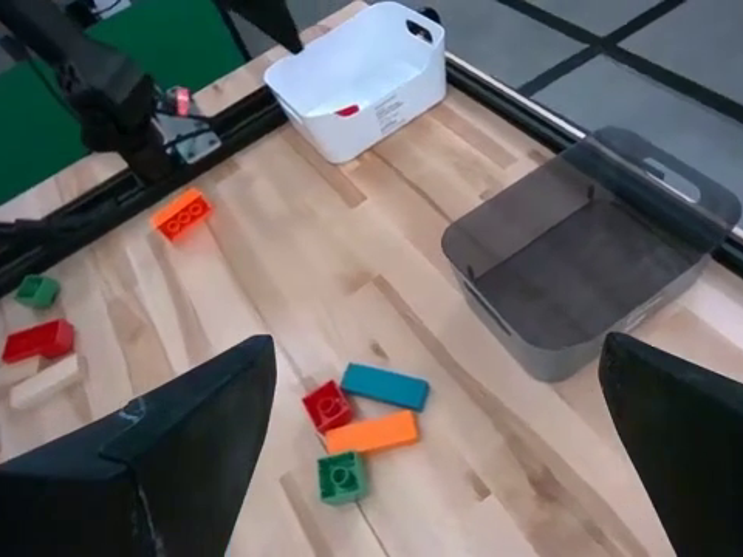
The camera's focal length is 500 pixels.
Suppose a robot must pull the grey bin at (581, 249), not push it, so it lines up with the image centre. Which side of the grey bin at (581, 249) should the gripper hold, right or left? left
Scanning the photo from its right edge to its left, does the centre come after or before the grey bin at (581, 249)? after
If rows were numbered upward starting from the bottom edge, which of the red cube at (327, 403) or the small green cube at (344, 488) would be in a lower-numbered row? the small green cube
